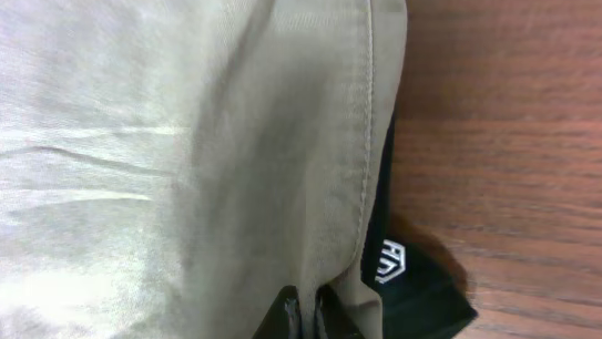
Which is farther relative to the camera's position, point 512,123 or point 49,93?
point 49,93

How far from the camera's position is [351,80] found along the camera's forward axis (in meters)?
0.152

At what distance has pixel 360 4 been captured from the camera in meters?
0.155

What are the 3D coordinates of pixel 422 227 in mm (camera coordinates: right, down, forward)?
(53, 25, 154)

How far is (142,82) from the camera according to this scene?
181 millimetres

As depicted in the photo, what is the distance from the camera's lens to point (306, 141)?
0.157m

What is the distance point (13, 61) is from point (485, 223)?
0.247 m

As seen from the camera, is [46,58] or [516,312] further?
[46,58]

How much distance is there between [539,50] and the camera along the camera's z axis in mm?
144

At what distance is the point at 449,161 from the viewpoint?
0.152 metres

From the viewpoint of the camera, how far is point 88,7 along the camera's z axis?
186mm

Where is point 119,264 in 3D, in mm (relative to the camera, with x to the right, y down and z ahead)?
(-92, 48, 183)

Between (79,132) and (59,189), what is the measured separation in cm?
3.2

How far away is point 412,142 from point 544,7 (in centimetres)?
7.5

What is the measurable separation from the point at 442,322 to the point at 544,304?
42mm

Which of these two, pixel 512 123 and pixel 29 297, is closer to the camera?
pixel 512 123

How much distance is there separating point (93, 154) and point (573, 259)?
0.735 ft

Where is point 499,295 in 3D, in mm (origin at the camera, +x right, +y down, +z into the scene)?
(82, 52, 145)

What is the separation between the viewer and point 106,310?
0.184 meters

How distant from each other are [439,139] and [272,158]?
2.91 inches

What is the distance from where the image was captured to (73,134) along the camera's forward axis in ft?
0.620
